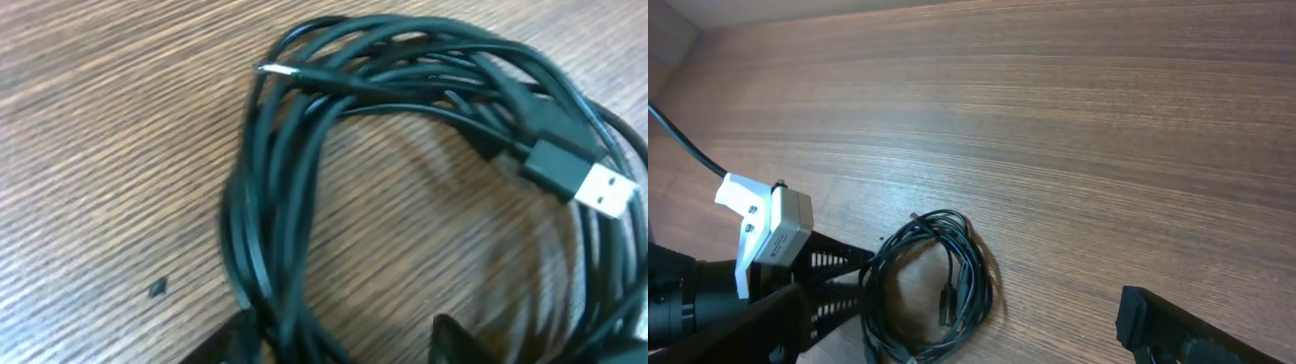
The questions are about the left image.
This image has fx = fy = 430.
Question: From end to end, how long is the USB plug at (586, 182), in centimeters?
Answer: Around 2.8 centimeters

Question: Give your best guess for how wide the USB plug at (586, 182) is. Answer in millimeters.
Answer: Around 11 millimeters

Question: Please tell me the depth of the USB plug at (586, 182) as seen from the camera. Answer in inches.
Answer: Around 4.3 inches

